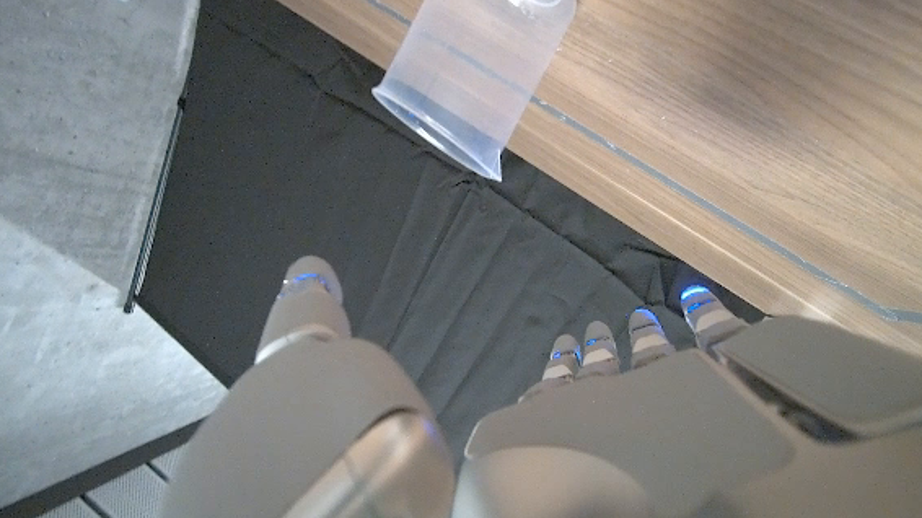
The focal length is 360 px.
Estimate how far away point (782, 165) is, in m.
0.201
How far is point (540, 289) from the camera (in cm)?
64.2
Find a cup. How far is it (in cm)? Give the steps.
Position in the image: (473, 64)
Edge pixels: (411, 23), (539, 81)
Span in pixels = √((539 − 411)² + (81 − 23)²) = 141 px
Real span ≈ 6.4 cm
Depth = focal length × real span / span in pixels = 360 × 6.4 / 141 = 16.3 cm
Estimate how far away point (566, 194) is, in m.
0.602
